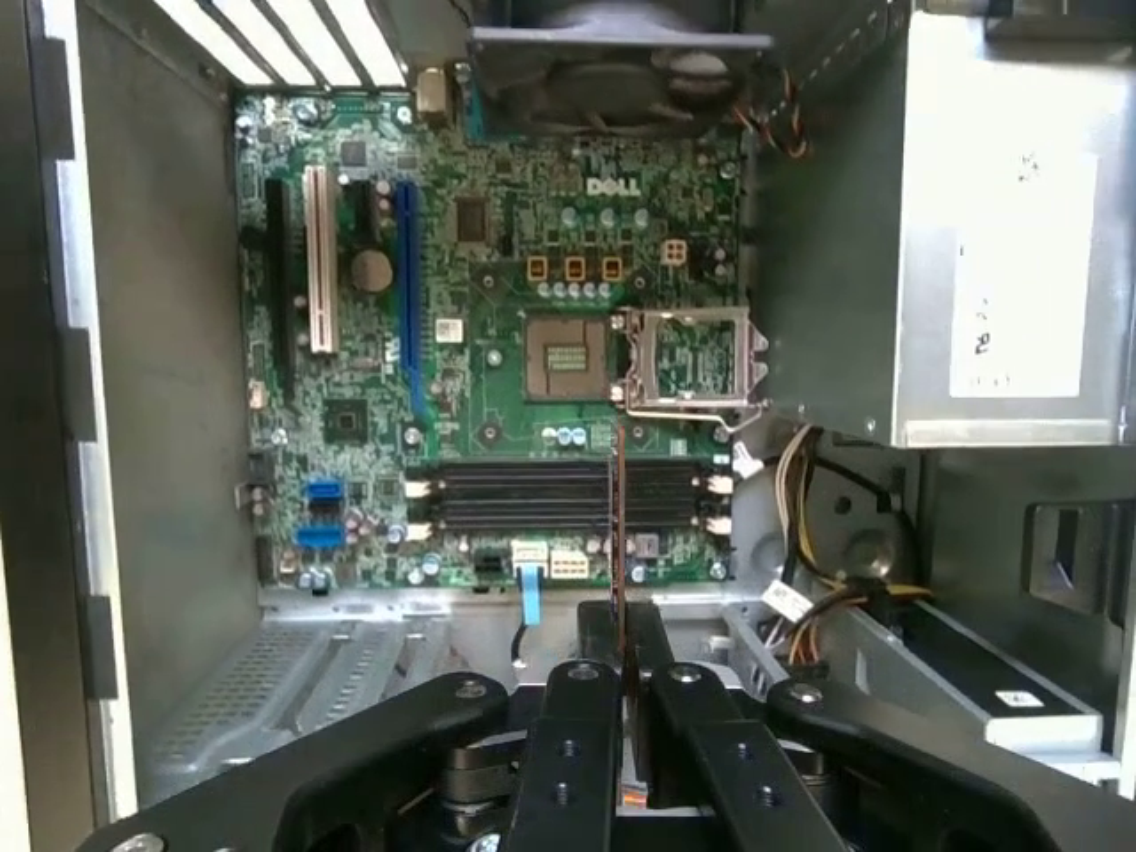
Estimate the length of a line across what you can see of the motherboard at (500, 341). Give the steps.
Physical size ≈ 24.8 cm
Edges: (247, 344), (757, 339)
Size in the image = √((757 − 247)² + (344 − 339)²) = 510 px
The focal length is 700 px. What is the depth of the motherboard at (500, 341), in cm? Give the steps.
Distance from the camera = focal length × physical size ÷ size in the image = 700 × 24.8 ÷ 510 = 34.0 cm
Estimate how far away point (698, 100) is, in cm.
25.6
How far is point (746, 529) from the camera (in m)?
0.380
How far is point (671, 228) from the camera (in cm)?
34.8
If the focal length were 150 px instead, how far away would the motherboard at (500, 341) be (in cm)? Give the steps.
Distance from the camera = focal length × physical size ÷ size in the image = 150 × 24.8 ÷ 510 = 7.3 cm
